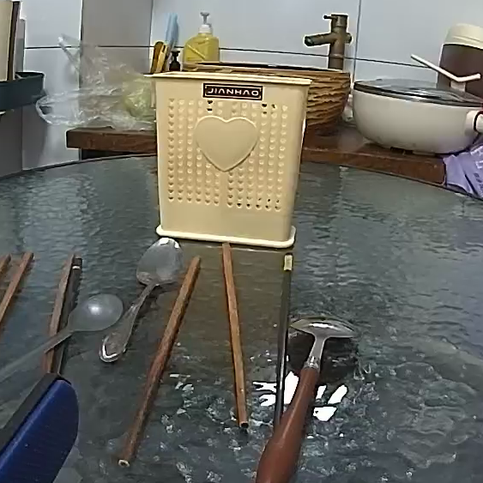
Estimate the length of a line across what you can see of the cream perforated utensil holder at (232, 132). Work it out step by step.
Physical span ~ 13.3 cm
Opposite edges: (158, 153), (300, 163)
Span in the image = sqrt((300 - 158)**2 + (163 - 153)**2) = 142 px
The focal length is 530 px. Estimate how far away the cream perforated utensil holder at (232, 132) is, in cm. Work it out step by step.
Distance from the camera = focal length * physical span / span in the image = 530 * 13.3 / 142 = 49.6 cm
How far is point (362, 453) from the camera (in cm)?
24.4
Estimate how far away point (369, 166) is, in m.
1.011
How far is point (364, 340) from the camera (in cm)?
35.1
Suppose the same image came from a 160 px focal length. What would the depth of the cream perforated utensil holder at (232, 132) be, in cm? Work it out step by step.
Distance from the camera = focal length * physical span / span in the image = 160 * 13.3 / 142 = 15.0 cm
